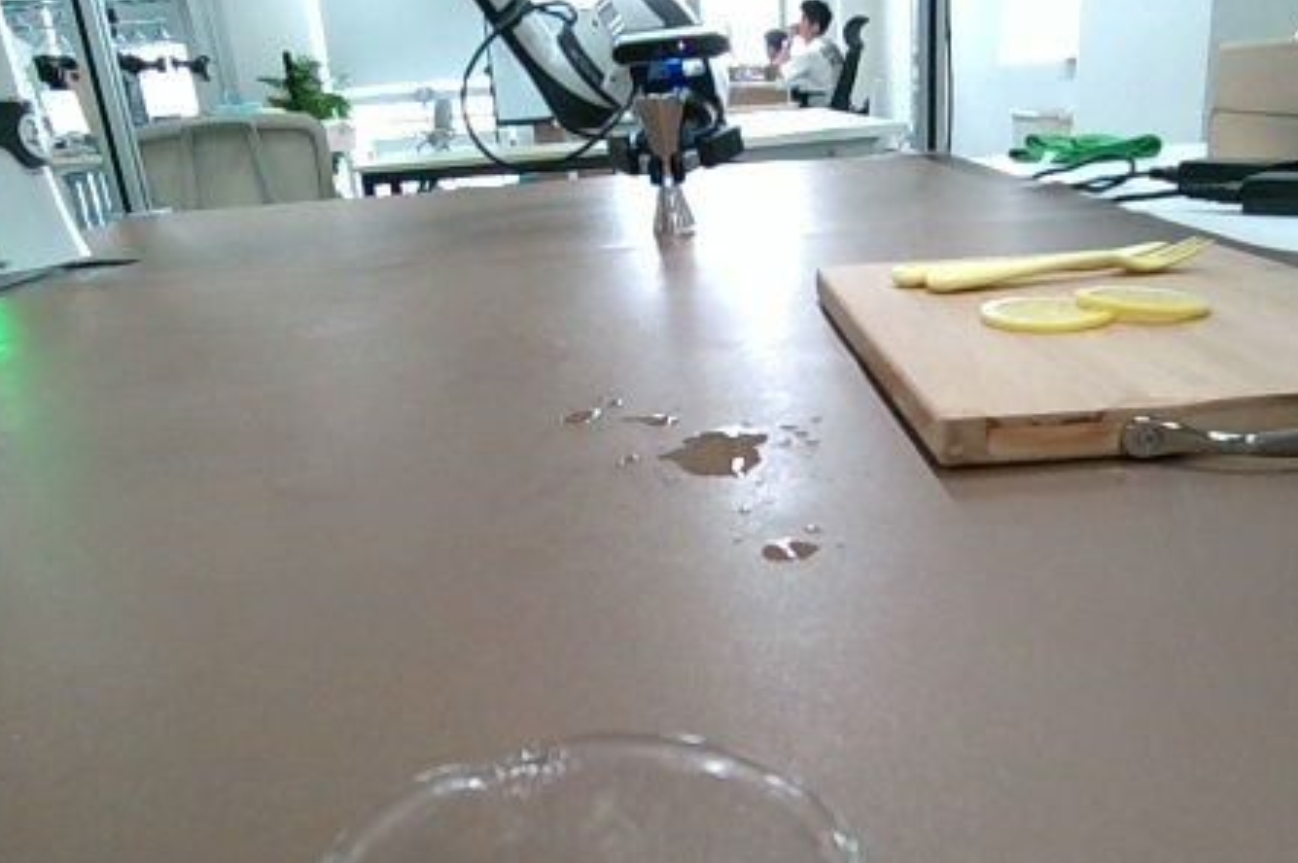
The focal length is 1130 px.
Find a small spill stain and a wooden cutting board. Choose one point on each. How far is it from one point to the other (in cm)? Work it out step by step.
Small spill stain: pixel (727, 447), depth ≈ 41.4 cm
Wooden cutting board: pixel (1293, 345), depth ≈ 42.9 cm
Gap across the image ≈ 22.0 cm
Depth gap = 42.9 - 41.4 = 1.5 cm
Distance = √(gap across the image² + depth gap²) = √(22.0² + 1.5²) = 22.1 cm
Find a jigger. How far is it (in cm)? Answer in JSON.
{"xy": [663, 112], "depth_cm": 94.0}
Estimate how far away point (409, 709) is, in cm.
25.0
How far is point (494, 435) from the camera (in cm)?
44.8
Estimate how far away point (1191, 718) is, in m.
0.226
